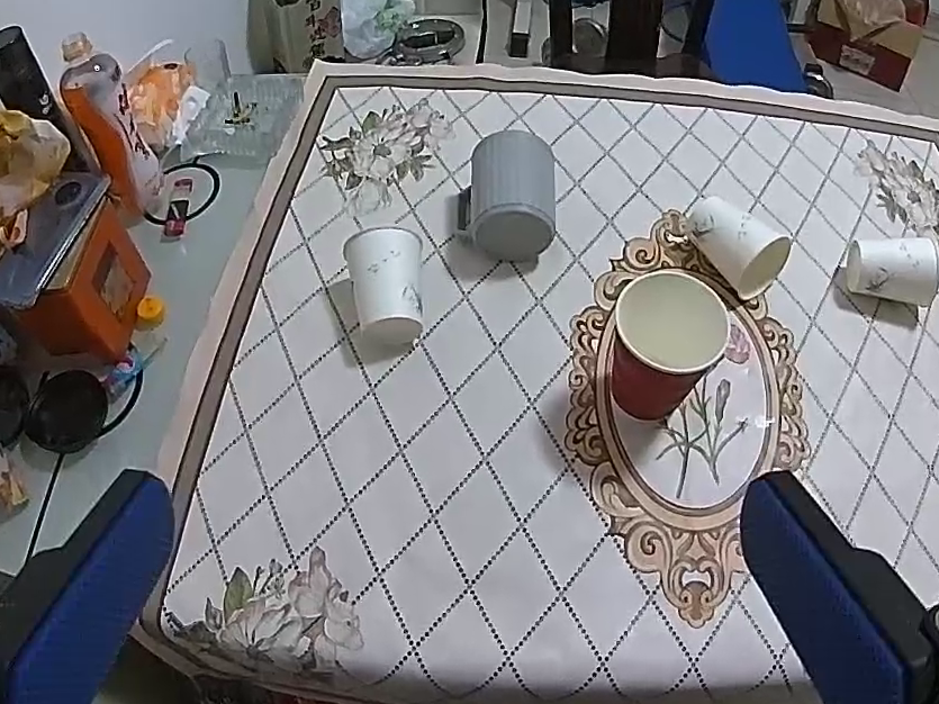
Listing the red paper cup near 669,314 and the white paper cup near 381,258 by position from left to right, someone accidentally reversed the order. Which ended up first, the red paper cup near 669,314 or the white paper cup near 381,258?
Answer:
the red paper cup
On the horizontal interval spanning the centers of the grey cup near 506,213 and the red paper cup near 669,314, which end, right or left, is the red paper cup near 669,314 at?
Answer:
right
